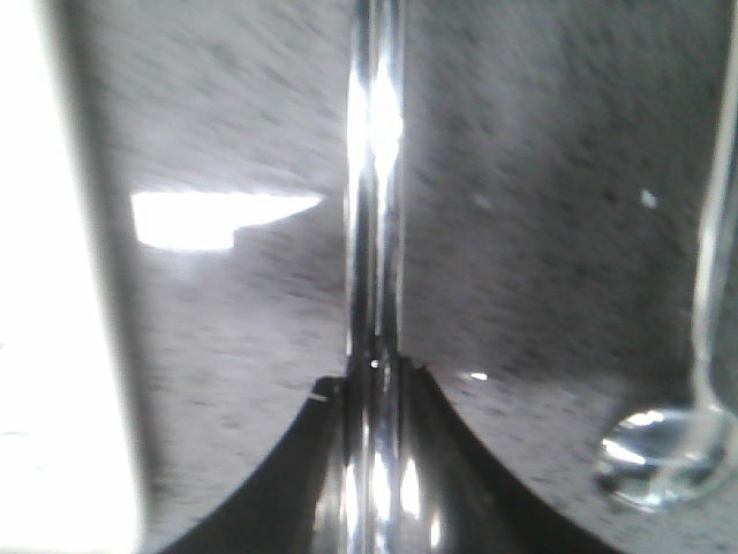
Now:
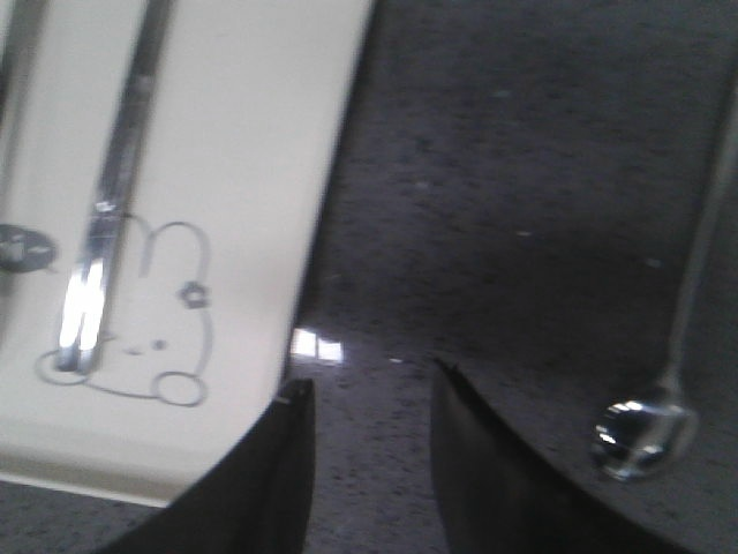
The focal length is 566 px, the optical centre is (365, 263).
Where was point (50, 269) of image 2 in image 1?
out of view
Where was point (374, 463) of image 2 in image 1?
hidden
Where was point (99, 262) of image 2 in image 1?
out of view
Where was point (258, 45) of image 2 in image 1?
out of view
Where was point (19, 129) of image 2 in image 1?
out of view
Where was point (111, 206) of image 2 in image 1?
out of view
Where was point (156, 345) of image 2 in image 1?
out of view
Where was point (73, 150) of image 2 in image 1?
out of view
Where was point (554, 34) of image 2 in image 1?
out of view
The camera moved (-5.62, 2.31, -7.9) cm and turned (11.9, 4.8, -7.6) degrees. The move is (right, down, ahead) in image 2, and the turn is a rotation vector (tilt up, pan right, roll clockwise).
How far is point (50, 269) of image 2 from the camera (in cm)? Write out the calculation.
In image 1: out of view, so can't triangulate
Depth: about 22.3 cm
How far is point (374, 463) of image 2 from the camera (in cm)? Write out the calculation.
In image 1: hidden, so can't triangulate
Depth: about 23.0 cm
